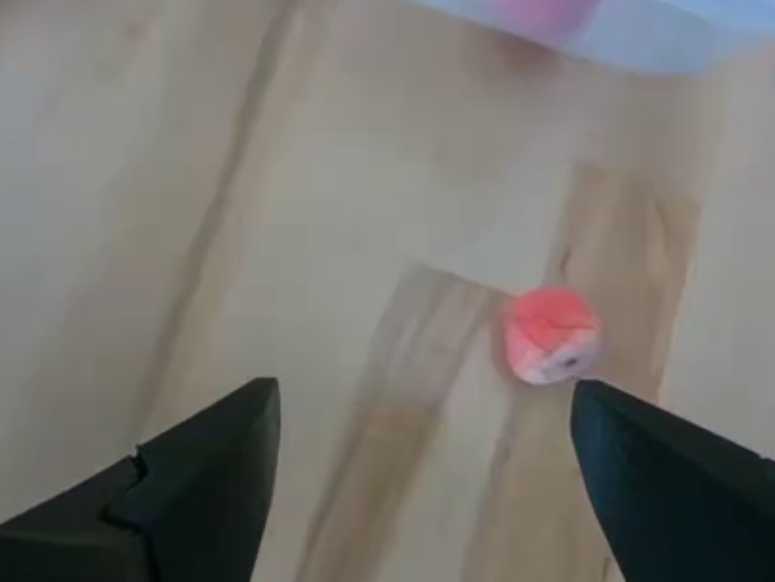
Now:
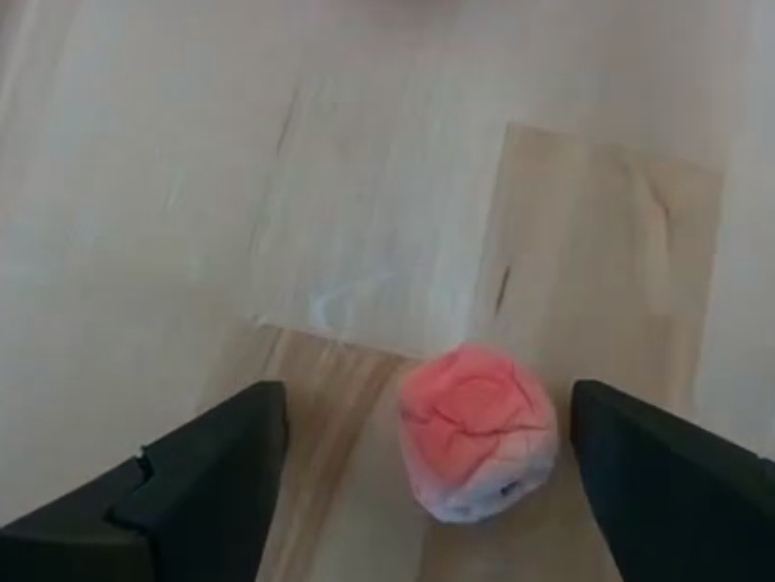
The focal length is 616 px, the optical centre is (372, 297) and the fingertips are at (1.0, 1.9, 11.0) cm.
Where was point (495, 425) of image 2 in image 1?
[569, 323]
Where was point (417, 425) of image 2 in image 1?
[520, 321]
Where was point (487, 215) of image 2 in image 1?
[559, 213]
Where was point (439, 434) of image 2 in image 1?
[535, 325]
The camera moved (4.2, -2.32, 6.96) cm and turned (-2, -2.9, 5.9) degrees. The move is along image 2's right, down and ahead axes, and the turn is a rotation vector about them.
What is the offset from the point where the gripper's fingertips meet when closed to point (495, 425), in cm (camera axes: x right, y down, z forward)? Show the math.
Match in image 1: (569, 323)
Lens distortion: small
With the camera's turn undone = (569, 323) rotated by (2, 2.9, -5.9) degrees = (604, 279)
Parallax in y = 279 - 425 = -146 px
Pixels from centre = 279 - 297 = -18 px
Depth = (focal length × move down - pixels from centre × move ahead) / parallax = (616 × (-2.32) - (-18) × 6.96) / (-146) = (-1429.12 - (-125.28)) / (-146) = -1303.84 / (-146) = 8.9 cm
Right of the camera = (x - centre x) × depth / focal length = (495 - 372) × 8.9 / 616 = 1.8 cm
Down from the camera = (y - centre y) × depth / focal length = (425 - 297) × 8.9 / 616 = 1.8 cm
Offset = (right, down, depth) - fingertips = (1.8, 1.8, 8.9) - (1.0, 1.9, 11.0) = (0.8, -0.1, -2.1) cm
Between the fingers? yes
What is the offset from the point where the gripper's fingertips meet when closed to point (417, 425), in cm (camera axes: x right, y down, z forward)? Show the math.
Match in image 1: (520, 321)
Lens distortion: small
With the camera's turn undone = (520, 321) rotated by (2, 2.9, -5.9) degrees = (554, 283)
Parallax in y = 283 - 425 = -142 px
Pixels from centre = 283 - 297 = -14 px
Depth = (focal length × move down - pixels from centre × move ahead) / parallax = (616 × (-2.32) - (-14) × 6.96) / (-142) = (-1429.12 - (-97.44)) / (-142) = -1331.68 / (-142) = 9.4 cm
Right of the camera = (x - centre x) × depth / focal length = (417 - 372) × 9.4 / 616 = 0.7 cm
Down from the camera = (y - centre y) × depth / focal length = (425 - 297) × 9.4 / 616 = 2.0 cm
Offset = (right, down, depth) - fingertips = (0.7, 2.0, 9.4) - (1.0, 1.9, 11.0) = (-0.3, 0.1, -1.6) cm
Between the fingers? yes
